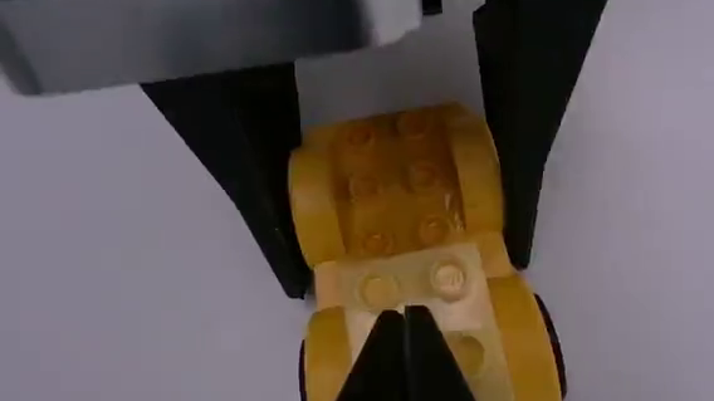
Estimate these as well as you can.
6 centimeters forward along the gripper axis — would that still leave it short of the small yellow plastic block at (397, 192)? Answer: Nope
